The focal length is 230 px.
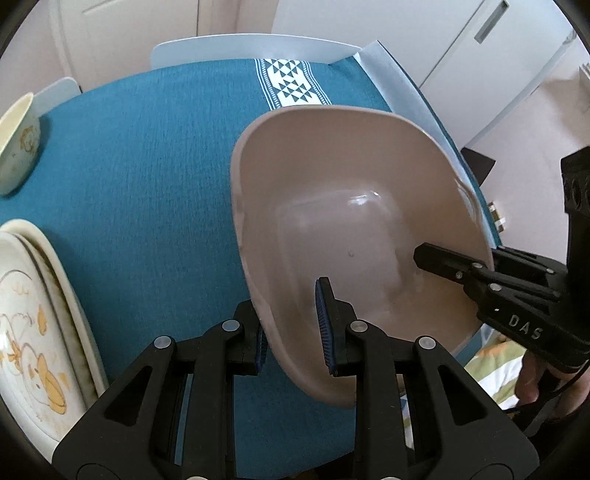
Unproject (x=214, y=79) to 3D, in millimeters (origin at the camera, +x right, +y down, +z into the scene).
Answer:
(-89, -178, 199)

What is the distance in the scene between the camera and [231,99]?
0.198 m

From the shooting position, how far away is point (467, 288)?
113mm

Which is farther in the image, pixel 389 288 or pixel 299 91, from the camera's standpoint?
pixel 299 91

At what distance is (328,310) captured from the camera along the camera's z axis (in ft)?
0.291

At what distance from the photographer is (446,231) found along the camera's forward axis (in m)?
0.146

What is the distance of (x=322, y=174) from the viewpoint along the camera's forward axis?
15.8cm

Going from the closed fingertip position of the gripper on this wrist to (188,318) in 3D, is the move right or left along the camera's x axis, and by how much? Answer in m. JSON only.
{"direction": "left", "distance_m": 0.069}

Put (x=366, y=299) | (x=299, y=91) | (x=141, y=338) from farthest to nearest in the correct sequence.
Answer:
(x=299, y=91)
(x=366, y=299)
(x=141, y=338)

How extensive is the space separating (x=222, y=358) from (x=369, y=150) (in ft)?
0.514

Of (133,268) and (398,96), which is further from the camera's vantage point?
(398,96)

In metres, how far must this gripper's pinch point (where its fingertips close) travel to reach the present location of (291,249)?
0.035

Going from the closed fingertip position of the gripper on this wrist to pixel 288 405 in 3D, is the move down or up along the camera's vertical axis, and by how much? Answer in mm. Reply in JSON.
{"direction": "down", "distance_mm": 81}

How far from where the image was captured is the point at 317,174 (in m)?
0.157

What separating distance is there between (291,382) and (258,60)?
33.6 centimetres

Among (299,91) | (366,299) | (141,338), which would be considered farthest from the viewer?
(299,91)

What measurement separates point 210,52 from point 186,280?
251 millimetres

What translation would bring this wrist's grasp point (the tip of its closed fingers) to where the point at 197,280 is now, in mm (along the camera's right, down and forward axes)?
(-64, -5, 10)

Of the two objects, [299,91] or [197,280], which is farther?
[299,91]

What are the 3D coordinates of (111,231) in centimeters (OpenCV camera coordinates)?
(-14.0, -0.4, 13.1)

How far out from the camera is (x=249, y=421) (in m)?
0.113

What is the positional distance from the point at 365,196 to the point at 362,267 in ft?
0.191

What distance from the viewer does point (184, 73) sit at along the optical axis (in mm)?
188

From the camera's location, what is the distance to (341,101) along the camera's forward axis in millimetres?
228

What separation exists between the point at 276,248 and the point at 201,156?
0.103 m

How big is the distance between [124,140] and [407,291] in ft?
0.935

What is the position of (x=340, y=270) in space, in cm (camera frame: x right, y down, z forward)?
(3.4, 2.4, 15.8)
